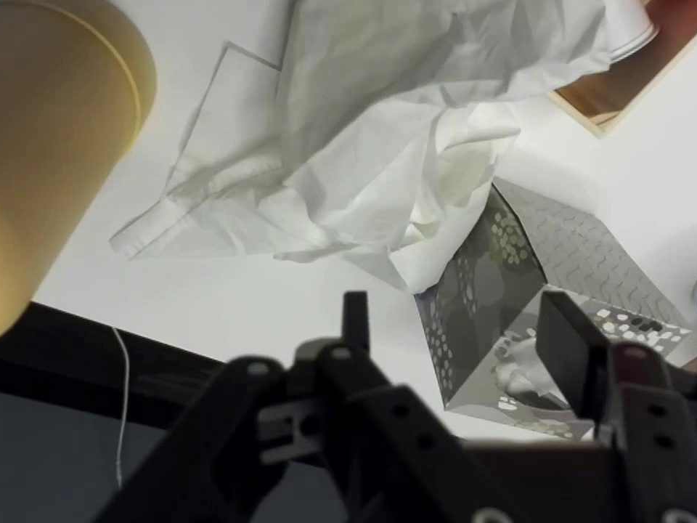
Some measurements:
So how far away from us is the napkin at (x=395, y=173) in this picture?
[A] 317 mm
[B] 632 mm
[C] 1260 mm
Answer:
[A] 317 mm
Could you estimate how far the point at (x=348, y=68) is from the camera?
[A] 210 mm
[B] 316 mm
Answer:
[B] 316 mm
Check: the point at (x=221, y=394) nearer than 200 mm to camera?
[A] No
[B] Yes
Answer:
[B] Yes
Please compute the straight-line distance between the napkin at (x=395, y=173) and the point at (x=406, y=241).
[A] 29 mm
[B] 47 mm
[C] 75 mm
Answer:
[B] 47 mm
